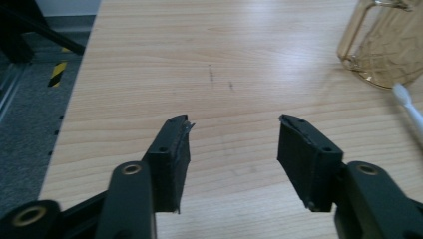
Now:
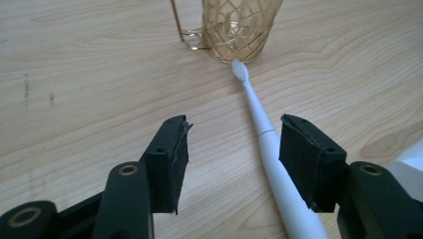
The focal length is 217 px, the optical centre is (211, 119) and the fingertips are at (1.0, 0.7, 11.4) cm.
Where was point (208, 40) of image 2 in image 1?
[365, 64]
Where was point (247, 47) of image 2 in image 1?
[404, 76]
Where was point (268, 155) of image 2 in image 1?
out of view
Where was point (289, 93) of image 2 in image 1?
out of view
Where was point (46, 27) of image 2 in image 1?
[220, 35]
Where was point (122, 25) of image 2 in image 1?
[278, 43]
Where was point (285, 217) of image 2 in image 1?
out of view
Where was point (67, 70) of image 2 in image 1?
[240, 67]
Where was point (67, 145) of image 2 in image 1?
[248, 123]
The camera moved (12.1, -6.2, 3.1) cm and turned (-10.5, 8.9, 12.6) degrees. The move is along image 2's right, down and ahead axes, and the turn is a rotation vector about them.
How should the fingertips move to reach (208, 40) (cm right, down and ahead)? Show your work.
Same point in image 1: (365, 64)
Lens distortion: small
With the camera's turn undone = (365, 64) rotated by (10.5, -8.9, -12.6) degrees = (309, -3)
Shift in x = 309 − 208 = 101 px
Pixels from centre = 309 − 211 = 98 px
Depth = (focal length × move right − pixels from centre × move ahead) ÷ shift = (217 × 12.1 − 98 × 3.1) ÷ 101 = (2625.7 − 303.8) ÷ 101 = 2321.9 ÷ 101 = 23.0 cm
Right of the camera = (x − centre x) × depth ÷ focal length = (208 − 211) × 23.0 ÷ 217 = -0.3 cm
Down from the camera = (y − centre y) × depth ÷ focal length = (40 − 119) × 23.0 ÷ 217 = -8.4 cm
From the fingertips = (right, down, depth) − fingertips = (-0.3, -8.4, 23.0) − (1.0, 0.7, 11.4) = (-1.3, -9.1, 11.6) cm
If I closed now, would that point be between the fingertips? no
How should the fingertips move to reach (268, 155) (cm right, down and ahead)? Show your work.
Same point in image 1: out of view, so can't triangulate
Depth by eye ≈ 17.5 cm
Right of the camera = (x − centre x) × depth ÷ focal length = (268 − 211) × 17.5 ÷ 217 = 4.6 cm
Down from the camera = (y − centre y) × depth ÷ focal length = (155 − 119) × 17.5 ÷ 217 = 2.9 cm
From the fingertips = (right, down, depth) − fingertips = (4.6, 2.9, 17.5) − (1.0, 0.7, 11.4) = (3.6, 2.2, 6.1) cm
If I closed now, would that point be between the fingertips? no
